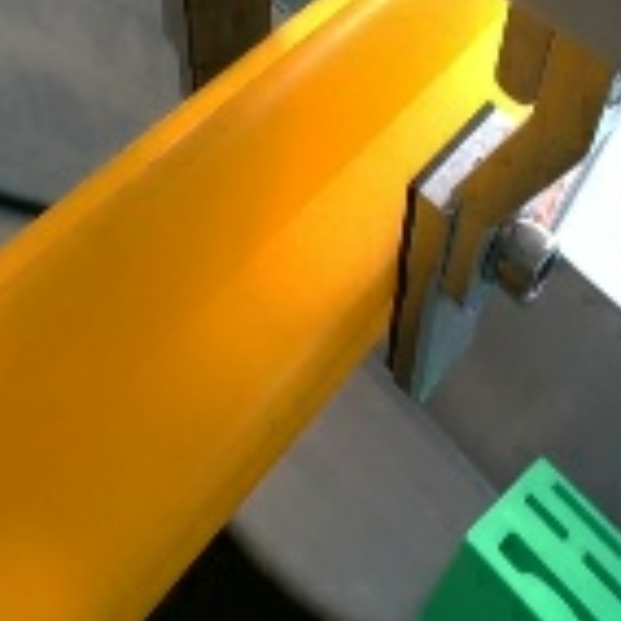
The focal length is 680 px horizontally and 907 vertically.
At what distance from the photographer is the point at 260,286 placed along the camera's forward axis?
107 mm

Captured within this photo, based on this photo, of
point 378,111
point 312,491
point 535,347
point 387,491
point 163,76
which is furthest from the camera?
point 535,347

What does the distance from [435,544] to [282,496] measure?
12.1 centimetres

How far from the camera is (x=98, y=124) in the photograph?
1.427 feet

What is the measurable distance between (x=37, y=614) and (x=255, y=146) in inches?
2.50

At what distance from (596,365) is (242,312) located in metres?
0.504

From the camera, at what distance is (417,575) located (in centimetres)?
36.3

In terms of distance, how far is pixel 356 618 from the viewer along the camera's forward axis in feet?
0.966

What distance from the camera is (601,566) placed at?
0.389 meters

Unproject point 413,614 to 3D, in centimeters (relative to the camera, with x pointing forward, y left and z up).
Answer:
(32.8, -5.0, -11.2)

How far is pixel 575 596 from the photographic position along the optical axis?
32.3 centimetres

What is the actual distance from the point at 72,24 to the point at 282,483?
0.837ft

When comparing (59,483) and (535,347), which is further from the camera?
(535,347)

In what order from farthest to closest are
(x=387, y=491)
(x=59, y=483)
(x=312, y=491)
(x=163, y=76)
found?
1. (x=163, y=76)
2. (x=387, y=491)
3. (x=312, y=491)
4. (x=59, y=483)

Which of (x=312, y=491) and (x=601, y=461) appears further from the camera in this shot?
(x=601, y=461)

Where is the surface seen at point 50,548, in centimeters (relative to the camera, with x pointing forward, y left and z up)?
(8.7, 3.4, -2.4)

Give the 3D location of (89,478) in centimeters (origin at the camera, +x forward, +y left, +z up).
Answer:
(9.2, 3.0, -1.7)

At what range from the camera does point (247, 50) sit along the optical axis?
5.66 inches

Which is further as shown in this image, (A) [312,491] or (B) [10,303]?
(A) [312,491]

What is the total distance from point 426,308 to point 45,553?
0.064m

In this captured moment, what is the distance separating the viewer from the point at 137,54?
18.88 inches

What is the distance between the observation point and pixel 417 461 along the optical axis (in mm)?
492

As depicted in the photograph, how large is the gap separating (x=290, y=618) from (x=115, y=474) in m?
0.080
